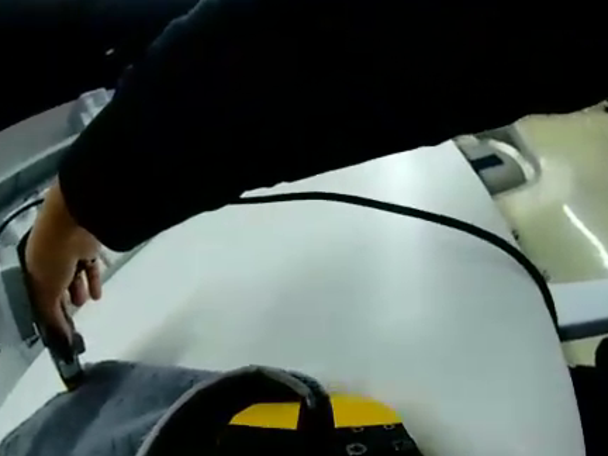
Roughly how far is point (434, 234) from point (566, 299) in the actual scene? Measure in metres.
My estimate is 0.148 m.

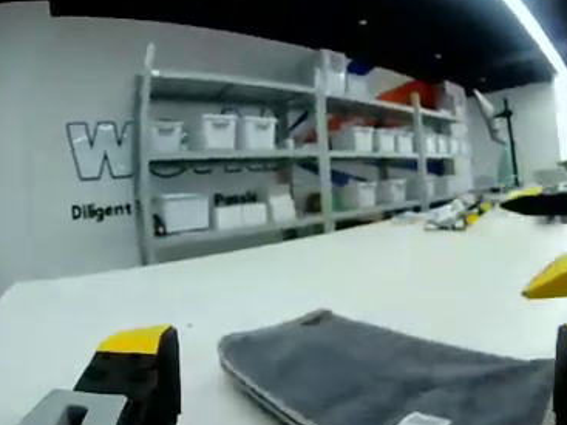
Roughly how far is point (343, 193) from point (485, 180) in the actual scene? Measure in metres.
My estimate is 3.256 m.

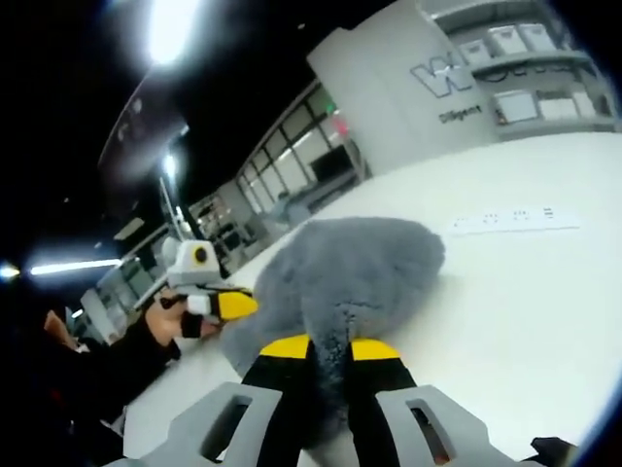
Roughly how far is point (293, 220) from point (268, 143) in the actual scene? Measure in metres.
My estimate is 3.149 m.

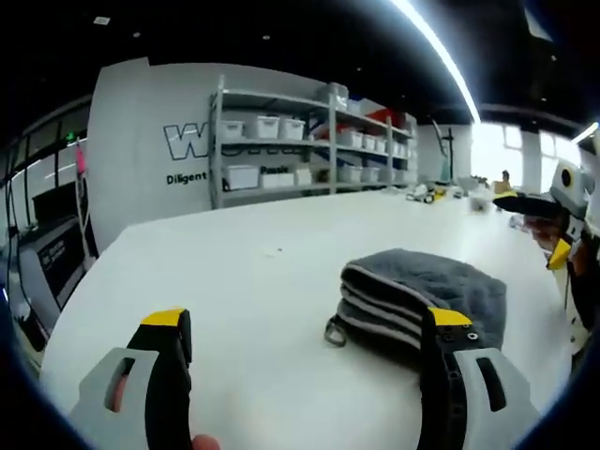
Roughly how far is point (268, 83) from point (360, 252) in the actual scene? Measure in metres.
My estimate is 2.997 m.

